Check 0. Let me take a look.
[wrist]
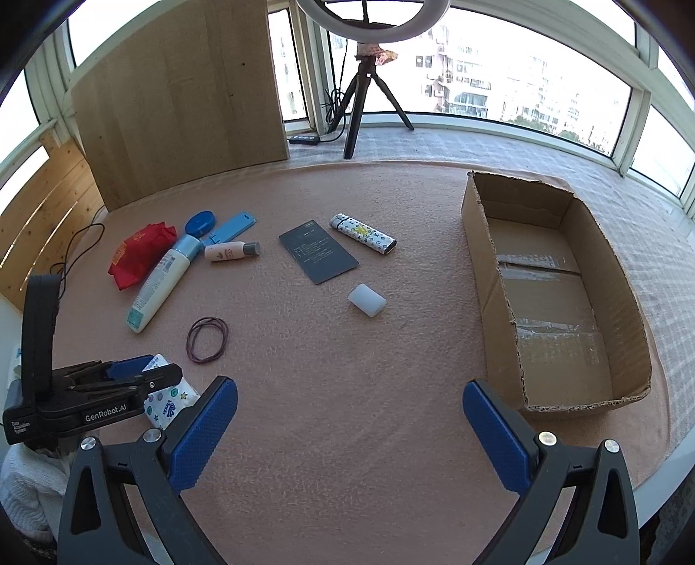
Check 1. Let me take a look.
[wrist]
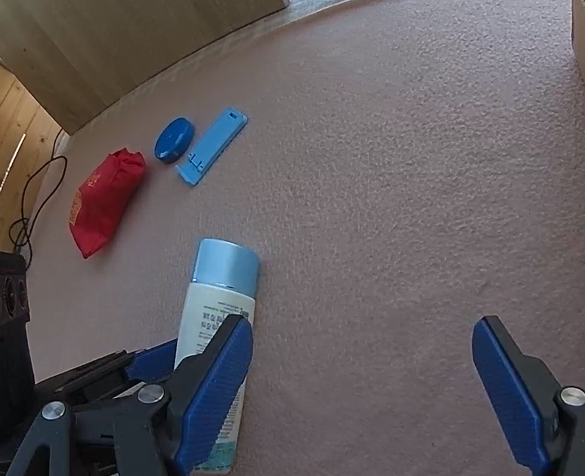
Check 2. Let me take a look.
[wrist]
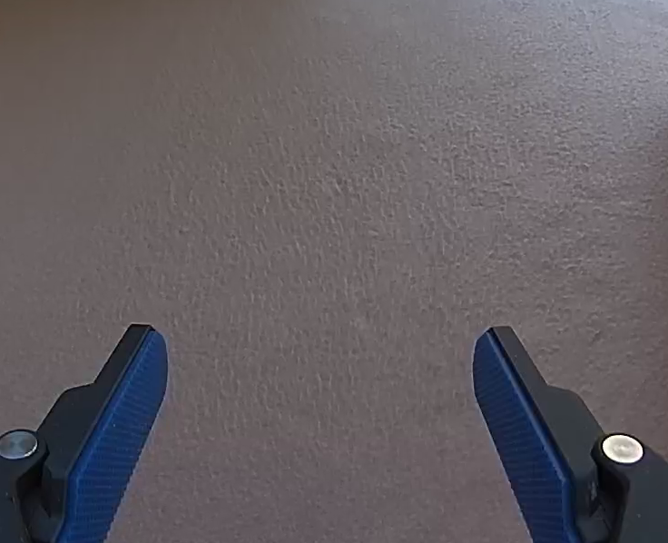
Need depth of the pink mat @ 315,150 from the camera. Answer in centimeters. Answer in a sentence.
I'd estimate 29.1 cm.

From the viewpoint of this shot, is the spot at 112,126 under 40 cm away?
yes

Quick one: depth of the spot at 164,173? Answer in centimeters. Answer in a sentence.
Its depth is about 29.3 cm.

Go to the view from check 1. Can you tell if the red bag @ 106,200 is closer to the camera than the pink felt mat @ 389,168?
no

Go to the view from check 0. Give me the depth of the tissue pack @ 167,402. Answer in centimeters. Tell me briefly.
Roughly 18.3 cm.

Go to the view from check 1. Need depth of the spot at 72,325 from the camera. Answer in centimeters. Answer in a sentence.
The depth is 37.5 cm.

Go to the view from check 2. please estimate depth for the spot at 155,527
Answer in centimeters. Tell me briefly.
Somewhere near 20.7 cm.

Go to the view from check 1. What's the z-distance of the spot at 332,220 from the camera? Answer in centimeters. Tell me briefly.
Depth: 22.9 cm.

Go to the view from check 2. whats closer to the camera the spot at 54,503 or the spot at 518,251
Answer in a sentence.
Pretty sure it's the spot at 54,503.

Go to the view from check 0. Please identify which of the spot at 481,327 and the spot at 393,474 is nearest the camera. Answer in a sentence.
Pretty sure it's the spot at 393,474.

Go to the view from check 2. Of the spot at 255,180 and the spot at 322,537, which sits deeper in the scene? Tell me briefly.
Farther: the spot at 255,180

